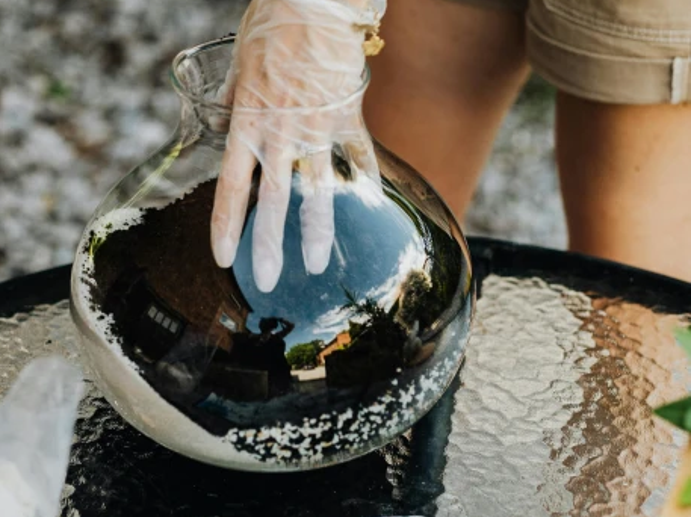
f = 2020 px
The round glass vessel has a depth from the camera of 1.11 metres.
The point at [649, 207] sits 1.50 metres from the camera.
The actual distance between the point at [617, 236] and the round glass vessel at [286, 333] is close to 0.49 metres.
The distance of the point at [649, 207] from the point at [557, 386] is about 0.26 metres.
In camera coordinates, the point at [430, 49] has a depth of 1.59 metres.
Between the point at [617, 236] and the point at [557, 386], the object deeper in the scene is the point at [617, 236].
